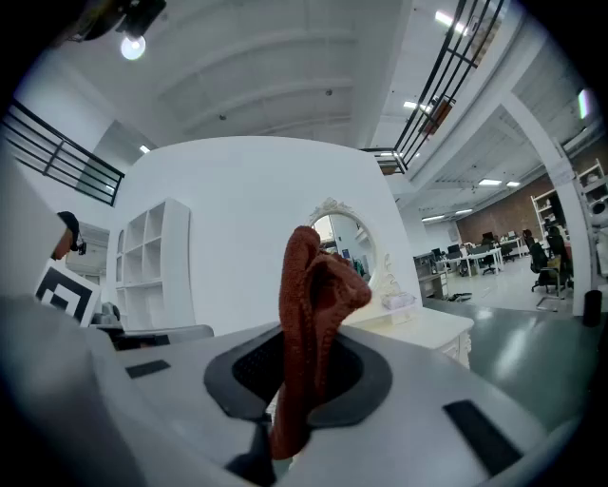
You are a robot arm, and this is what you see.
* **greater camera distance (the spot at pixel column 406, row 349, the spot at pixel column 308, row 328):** The spot at pixel column 308, row 328
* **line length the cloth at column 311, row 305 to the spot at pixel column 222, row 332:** 580 millimeters
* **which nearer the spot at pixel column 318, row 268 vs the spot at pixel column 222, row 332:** The spot at pixel column 318, row 268
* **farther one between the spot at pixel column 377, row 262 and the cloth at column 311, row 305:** The spot at pixel column 377, row 262
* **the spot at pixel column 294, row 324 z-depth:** 81 millimeters
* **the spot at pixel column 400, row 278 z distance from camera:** 512 millimeters
